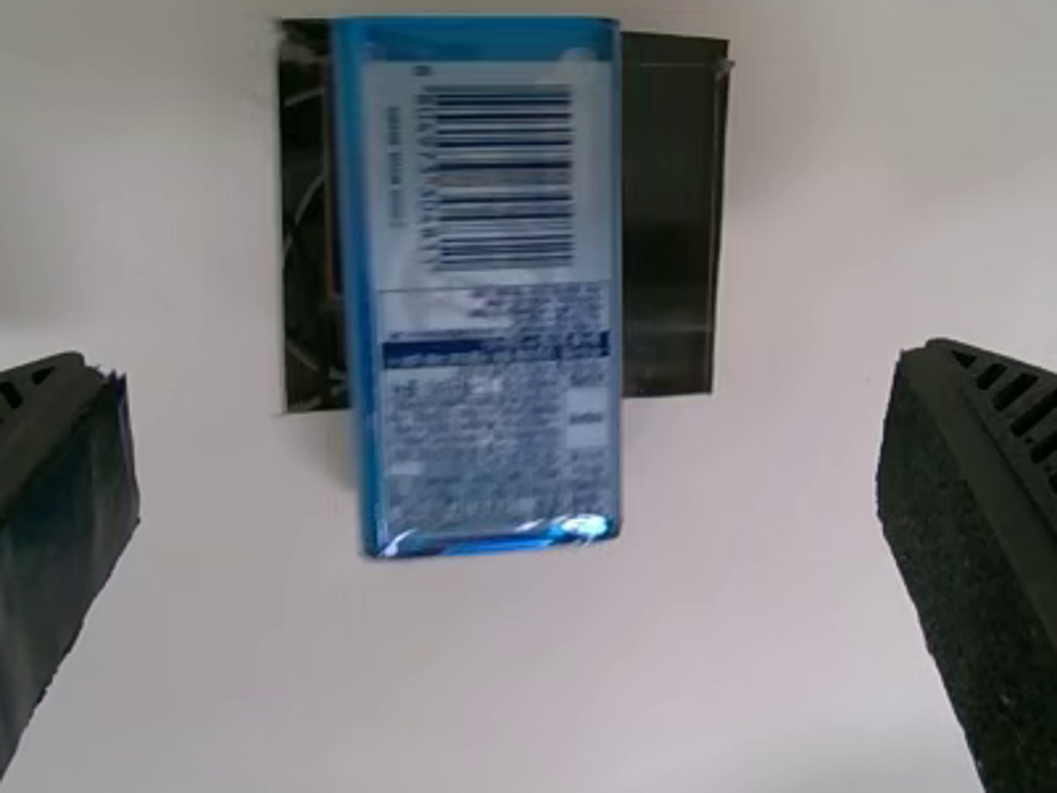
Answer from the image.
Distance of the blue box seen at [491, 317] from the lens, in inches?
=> Somewhere near 5.6 inches.
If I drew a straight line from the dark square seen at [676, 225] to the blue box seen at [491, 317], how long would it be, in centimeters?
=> Somewhere around 4.0 centimeters.
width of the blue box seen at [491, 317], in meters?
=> Something like 0.039 meters.
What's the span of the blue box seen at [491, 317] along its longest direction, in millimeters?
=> 75 millimeters, roughly.
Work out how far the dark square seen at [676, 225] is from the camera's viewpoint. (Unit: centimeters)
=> The dark square seen at [676, 225] sits about 16.8 centimeters away.
